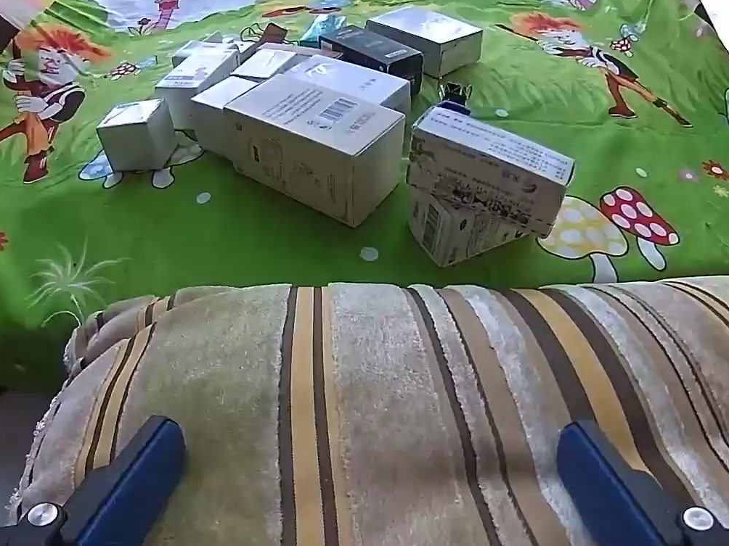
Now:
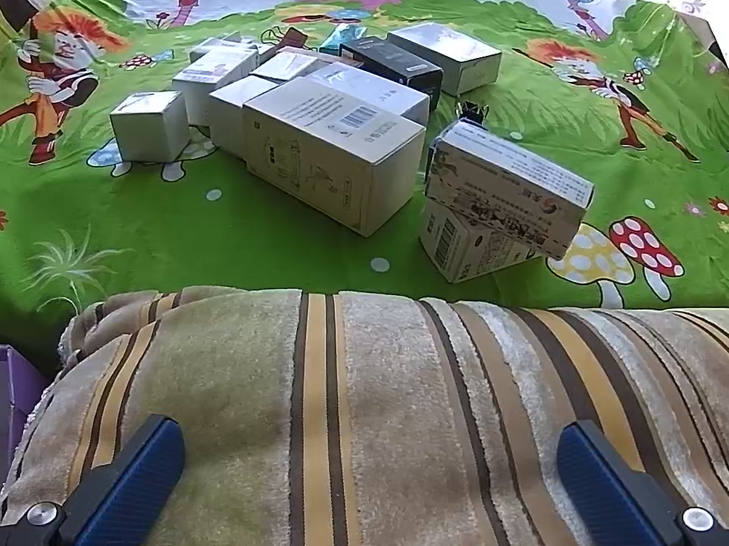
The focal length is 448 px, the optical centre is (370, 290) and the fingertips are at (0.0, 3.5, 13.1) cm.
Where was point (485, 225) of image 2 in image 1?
[468, 208]
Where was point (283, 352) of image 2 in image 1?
[271, 344]
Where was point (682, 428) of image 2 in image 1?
[676, 402]
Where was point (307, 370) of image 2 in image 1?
[295, 359]
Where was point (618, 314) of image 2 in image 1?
[608, 288]
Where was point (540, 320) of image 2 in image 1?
[527, 301]
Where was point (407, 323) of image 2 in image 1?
[393, 311]
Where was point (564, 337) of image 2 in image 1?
[551, 317]
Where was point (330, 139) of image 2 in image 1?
[310, 135]
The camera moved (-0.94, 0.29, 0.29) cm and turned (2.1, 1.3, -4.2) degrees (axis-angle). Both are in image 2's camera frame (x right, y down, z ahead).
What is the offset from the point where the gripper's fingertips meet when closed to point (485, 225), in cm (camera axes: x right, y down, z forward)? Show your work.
Match in image 1: (468, 208)
Lens distortion: small
Corrected for the turn = (468, 208) rotated by (-2.1, -1.3, 4.2) degrees = (462, 232)
Shift in x = 462 - 485 = -23 px
Pixels from centre = 462 - 370 = 92 px
Depth = (focal length * move right - pixels from centre * move ahead) / shift = (448 * (-0.94) - 92 * 0.29) / (-23) = (-421.12 - 26.68) / (-23) = -447.8 / (-23) = 19.5 cm
Right of the camera: about 5.2 cm
Down from the camera: about -2.9 cm
Offset = (right, down, depth) - fingertips = (5.2, -2.9, 19.5) - (0.0, 3.5, 13.1) = (5.2, -6.4, 6.4) cm
Would the fingertips close on that exact spot? no
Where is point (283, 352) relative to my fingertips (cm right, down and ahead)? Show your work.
Match in image 1: (271, 344)
Lens distortion: small
Corrected for the turn = (271, 344) rotated by (-2.1, -1.3, 4.2) degrees = (255, 353)
Shift in x = 255 - 283 = -28 px
Pixels from centre = 255 - 370 = -115 px
Depth = (focal length * move right - pixels from centre * move ahead) / shift = (448 * (-0.94) - (-115) * 0.29) / (-28) = (-421.12 - (-33.35)) / (-28) = -387.77 / (-28) = 13.8 cm
Right of the camera = (x - centre x) * depth / focal length = (283 - 370) * 13.8 / 448 = -2.7 cm
Down from the camera = (y - centre y) * depth / focal length = (352 - 290) * 13.8 / 448 = 1.9 cm
Offset = (right, down, depth) - fingertips = (-2.7, 1.9, 13.8) - (0.0, 3.5, 13.1) = (-2.7, -1.6, 0.7) cm
Would the fingertips close on that exact spot? maybe
